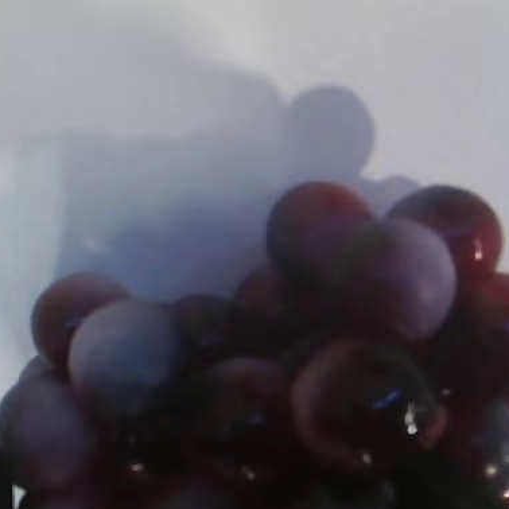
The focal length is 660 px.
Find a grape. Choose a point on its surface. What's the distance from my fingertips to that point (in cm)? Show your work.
Where the fingertips would meet: at (193, 475), depth ≈ 12.0 cm
Grape: at (77, 295), depth ≈ 11.5 cm
Forward = object depth − fingertip depth = 11.5 − 12.0 = -0.5 cm
Right of the fingertips ≈ -2.0 cm
Down from the fingertips ≈ -3.3 cm
Distance = √(forward² + right² + down²) = √((-0.5)² + (-2.0)² + (-3.3)²) = 3.9 cm
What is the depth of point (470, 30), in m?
0.124
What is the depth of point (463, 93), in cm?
12.9
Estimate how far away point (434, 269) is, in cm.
9.5
